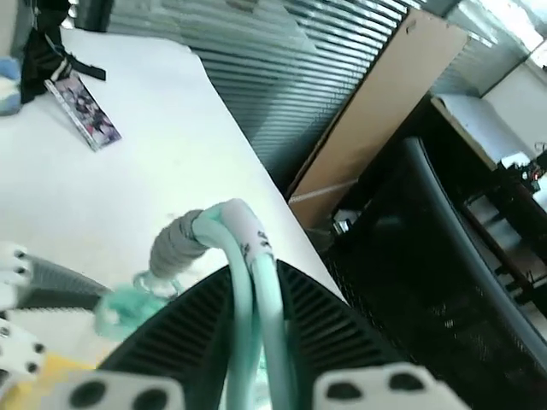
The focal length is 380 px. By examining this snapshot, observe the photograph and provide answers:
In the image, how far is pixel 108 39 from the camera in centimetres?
64.3

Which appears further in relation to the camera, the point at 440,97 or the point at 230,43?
the point at 440,97

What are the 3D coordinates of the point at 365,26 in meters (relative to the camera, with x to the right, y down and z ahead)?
(0.208, -0.446, 0.962)

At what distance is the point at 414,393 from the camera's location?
0.07 meters

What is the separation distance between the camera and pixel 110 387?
73 mm

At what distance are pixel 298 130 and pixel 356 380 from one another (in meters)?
1.18

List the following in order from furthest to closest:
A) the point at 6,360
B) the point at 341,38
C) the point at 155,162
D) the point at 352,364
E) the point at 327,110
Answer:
the point at 327,110, the point at 341,38, the point at 155,162, the point at 6,360, the point at 352,364

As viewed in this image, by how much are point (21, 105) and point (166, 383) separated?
0.53 meters

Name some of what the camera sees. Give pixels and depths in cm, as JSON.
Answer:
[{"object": "small card", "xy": [86, 120], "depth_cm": 50.5}]

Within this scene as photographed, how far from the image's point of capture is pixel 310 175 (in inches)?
50.22

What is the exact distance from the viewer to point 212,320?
9.9 cm

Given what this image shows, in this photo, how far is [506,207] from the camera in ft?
4.05

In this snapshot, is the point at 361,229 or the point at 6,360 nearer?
the point at 6,360

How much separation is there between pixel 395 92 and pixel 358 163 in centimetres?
33.3

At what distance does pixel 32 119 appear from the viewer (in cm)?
48.3

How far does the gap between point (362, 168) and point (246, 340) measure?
1.45 metres

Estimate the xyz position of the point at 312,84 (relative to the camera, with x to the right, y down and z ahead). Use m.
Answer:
(0.085, -0.334, 1.070)

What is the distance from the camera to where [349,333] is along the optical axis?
96 millimetres
